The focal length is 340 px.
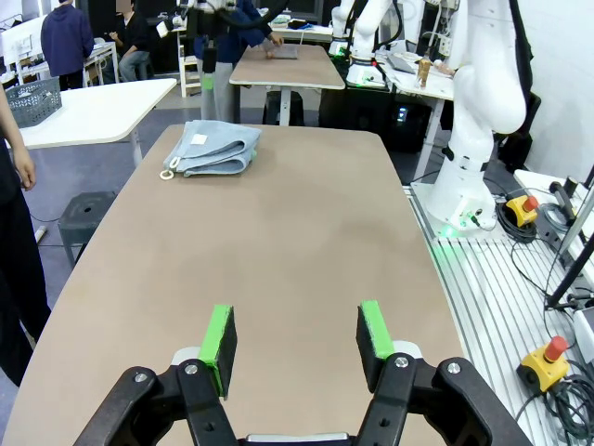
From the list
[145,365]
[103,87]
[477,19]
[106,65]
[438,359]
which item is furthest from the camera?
[106,65]

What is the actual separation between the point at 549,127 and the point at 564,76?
491 mm

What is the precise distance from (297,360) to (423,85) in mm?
1795

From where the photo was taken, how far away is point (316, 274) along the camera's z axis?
1.655 feet

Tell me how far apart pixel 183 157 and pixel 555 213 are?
1071 millimetres

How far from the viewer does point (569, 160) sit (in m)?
2.012

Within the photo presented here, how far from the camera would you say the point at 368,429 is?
7.2 cm

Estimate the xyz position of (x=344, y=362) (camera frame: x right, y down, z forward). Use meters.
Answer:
(0.063, 0.165, 0.394)

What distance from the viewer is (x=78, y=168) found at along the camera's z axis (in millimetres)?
2371

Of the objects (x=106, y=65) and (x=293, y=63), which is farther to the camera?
(x=106, y=65)

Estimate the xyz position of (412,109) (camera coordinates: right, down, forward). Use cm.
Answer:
(97.1, -99.0, 253.5)

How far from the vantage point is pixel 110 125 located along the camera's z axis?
3.028 feet

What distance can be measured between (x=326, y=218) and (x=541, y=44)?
121.65 inches

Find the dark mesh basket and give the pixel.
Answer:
(32,101)

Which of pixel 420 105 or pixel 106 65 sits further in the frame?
pixel 106 65

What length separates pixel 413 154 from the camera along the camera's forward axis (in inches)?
109.52

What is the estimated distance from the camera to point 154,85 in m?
1.228

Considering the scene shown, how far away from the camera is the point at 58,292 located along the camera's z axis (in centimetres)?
146.6
